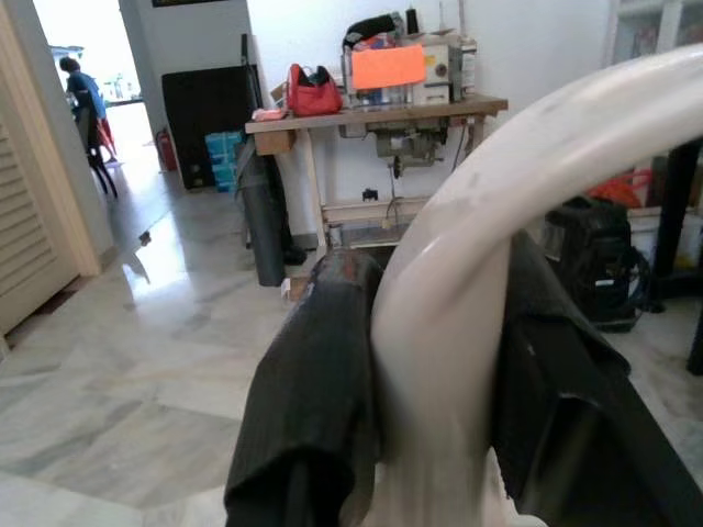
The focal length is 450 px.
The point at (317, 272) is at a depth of 8 centimetres.
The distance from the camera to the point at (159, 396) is 125 centimetres.
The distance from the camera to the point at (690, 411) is 104 centimetres.
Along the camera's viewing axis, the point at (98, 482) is 100 centimetres out.
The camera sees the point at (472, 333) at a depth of 6 centimetres.
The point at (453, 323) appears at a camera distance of 6 centimetres.
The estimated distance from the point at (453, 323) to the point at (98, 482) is 122 centimetres.
